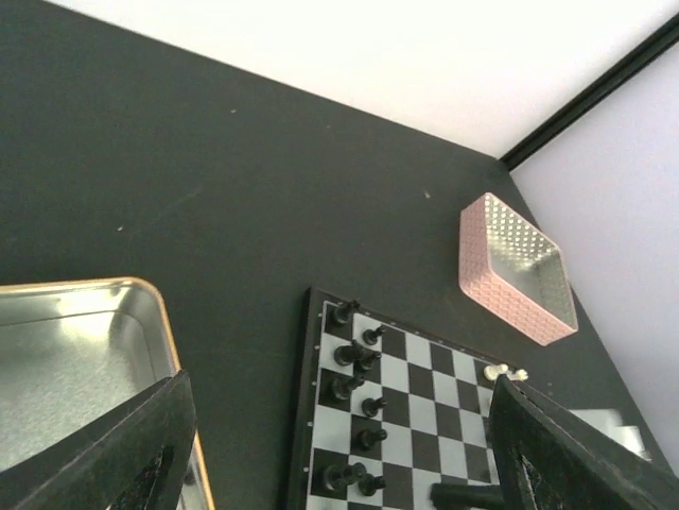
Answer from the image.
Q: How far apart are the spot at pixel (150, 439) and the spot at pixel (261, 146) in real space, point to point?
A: Best guess: 42.9cm.
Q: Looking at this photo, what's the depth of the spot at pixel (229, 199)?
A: Roughly 40.3cm from the viewpoint.
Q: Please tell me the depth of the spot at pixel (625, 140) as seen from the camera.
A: That's 73.8cm.
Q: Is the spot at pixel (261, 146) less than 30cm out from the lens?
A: No.
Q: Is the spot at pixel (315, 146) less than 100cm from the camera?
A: Yes.
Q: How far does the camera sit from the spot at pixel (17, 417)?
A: 23.2cm from the camera.
